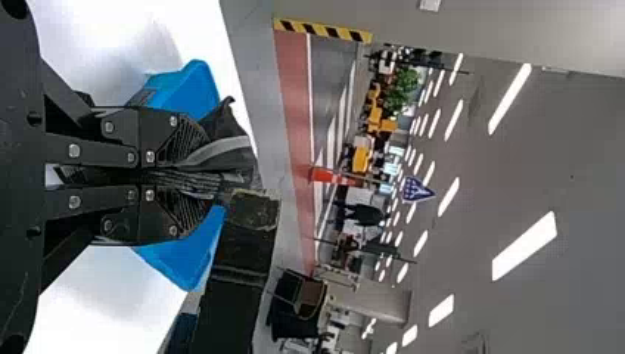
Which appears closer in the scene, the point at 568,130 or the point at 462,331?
the point at 568,130

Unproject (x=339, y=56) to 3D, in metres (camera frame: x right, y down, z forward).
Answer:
(0.444, -1.965, 5.251)

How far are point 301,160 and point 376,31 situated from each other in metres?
2.39

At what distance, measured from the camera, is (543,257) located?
2.85 meters

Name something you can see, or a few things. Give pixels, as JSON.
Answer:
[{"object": "black pouch", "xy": [230, 157]}]

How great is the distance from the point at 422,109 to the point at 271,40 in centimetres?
653.6

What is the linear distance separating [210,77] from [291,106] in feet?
10.52

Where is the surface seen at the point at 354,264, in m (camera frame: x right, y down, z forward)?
(1.048, 2.242, 8.029)

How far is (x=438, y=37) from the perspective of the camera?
2250mm

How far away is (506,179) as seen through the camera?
392.6 centimetres

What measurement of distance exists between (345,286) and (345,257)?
990 millimetres

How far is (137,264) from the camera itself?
500mm

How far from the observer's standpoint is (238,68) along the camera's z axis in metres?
2.30

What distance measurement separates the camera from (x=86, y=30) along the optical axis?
34.1 centimetres

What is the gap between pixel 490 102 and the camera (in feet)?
17.01

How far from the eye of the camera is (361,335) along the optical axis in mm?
7177

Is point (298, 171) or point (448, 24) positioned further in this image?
point (298, 171)

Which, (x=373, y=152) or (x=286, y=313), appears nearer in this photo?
(x=286, y=313)
